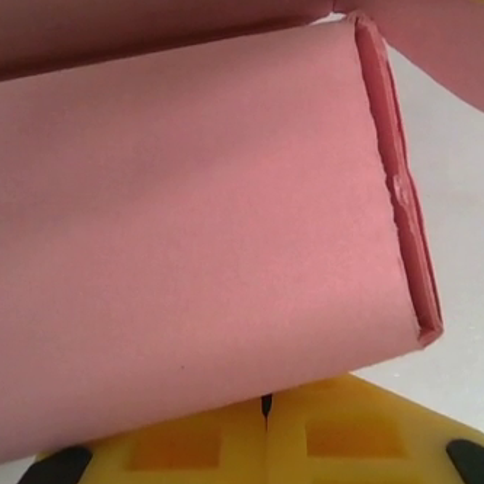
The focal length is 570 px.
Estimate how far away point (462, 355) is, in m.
0.163
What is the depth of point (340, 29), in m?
0.064
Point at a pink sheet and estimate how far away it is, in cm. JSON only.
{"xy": [54, 259], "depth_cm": 6.0}
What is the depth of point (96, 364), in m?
0.060
